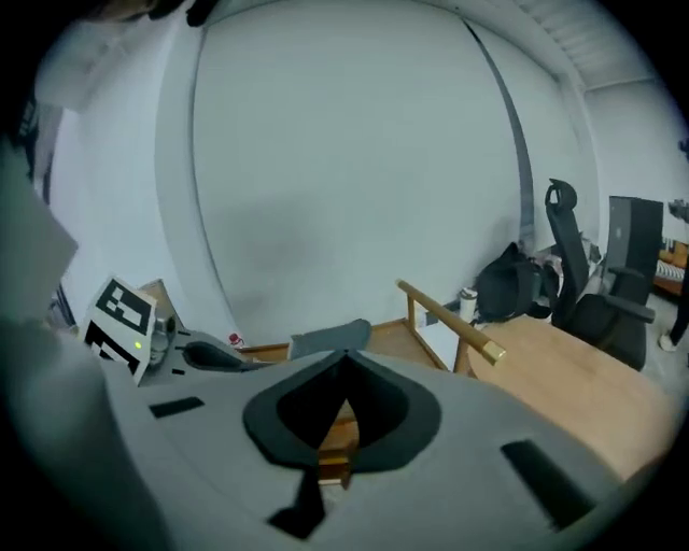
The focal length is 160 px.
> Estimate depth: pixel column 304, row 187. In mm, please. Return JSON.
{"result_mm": 539}
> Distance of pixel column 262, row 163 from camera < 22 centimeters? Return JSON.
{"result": false}
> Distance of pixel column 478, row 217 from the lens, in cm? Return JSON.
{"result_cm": 67.9}
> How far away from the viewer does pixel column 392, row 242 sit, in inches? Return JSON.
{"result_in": 25.3}
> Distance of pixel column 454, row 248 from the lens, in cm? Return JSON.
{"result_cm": 69.9}
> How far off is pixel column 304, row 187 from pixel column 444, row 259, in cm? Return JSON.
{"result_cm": 68.5}
